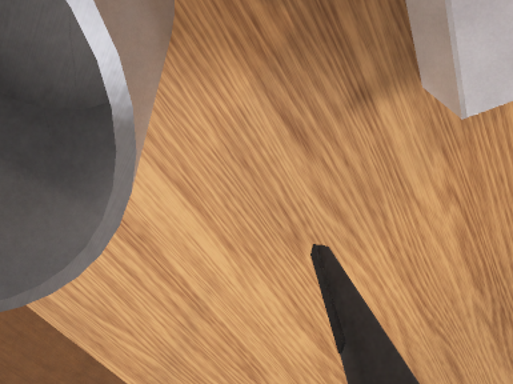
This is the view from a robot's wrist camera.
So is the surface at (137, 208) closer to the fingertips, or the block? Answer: Between the surface at (137, 208) and the block, the end effector is closest to the surface at (137, 208).
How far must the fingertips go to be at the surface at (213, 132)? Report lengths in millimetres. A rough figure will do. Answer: Measured from the fingertips, the surface at (213, 132) is 57 millimeters away.
